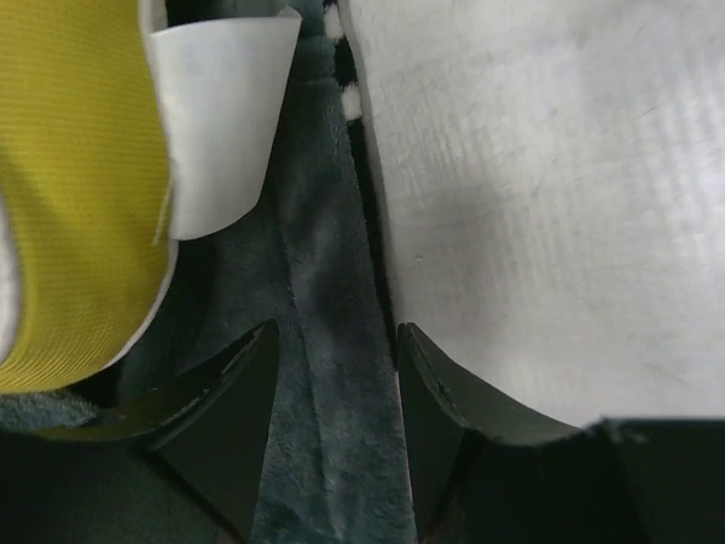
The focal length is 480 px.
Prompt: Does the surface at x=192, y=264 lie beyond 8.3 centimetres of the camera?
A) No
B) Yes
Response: B) Yes

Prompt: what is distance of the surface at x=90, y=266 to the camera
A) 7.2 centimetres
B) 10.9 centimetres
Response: B) 10.9 centimetres

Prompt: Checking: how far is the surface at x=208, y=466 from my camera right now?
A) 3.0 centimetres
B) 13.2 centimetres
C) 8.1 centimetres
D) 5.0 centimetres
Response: C) 8.1 centimetres

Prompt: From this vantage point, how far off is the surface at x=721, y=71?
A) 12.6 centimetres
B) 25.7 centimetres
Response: A) 12.6 centimetres

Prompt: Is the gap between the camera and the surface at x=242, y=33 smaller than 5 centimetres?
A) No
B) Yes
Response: A) No

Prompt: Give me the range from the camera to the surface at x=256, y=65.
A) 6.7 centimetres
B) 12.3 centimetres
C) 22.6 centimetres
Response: B) 12.3 centimetres

